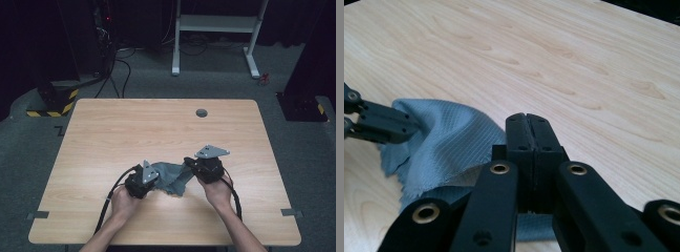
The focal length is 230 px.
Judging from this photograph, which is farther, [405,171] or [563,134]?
[563,134]

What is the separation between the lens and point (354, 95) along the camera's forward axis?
16.0 cm

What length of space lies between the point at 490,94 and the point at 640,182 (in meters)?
0.171

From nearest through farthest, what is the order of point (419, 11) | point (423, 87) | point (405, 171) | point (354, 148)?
point (405, 171), point (354, 148), point (423, 87), point (419, 11)

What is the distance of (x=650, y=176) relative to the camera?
7.89 inches

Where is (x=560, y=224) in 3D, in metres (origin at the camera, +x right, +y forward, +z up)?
(0.016, 0.074, -0.032)

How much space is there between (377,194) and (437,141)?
0.282ft

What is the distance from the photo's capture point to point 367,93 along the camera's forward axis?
263mm

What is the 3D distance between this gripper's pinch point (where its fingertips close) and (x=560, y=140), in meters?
0.119

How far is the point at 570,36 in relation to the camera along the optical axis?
0.338m

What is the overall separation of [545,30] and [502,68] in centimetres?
11.3

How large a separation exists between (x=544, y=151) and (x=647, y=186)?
160 millimetres

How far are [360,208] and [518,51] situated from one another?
254 mm

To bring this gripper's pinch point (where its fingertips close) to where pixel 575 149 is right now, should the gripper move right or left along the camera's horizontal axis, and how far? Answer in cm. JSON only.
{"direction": "right", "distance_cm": 5.4}

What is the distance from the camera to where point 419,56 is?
1.009 feet

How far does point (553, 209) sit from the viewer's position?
0.081m

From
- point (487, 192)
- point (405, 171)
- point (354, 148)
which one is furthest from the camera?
point (354, 148)

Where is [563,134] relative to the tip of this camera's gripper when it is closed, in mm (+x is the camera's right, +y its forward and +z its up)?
(44, 115, -1)

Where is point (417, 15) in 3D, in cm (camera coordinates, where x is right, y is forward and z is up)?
(-15.8, 37.8, 18.7)

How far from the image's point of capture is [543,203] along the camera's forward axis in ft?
0.268

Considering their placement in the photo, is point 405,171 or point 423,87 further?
point 423,87

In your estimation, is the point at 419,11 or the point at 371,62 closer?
the point at 371,62

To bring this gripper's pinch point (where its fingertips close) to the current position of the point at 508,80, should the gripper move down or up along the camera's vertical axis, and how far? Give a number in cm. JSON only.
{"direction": "up", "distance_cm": 6.2}

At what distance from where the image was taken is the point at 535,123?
106 millimetres

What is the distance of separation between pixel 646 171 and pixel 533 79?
154mm

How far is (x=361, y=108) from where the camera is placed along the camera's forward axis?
0.159 metres

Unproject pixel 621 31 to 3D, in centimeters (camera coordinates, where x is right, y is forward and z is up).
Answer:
(16.6, 34.7, 14.4)
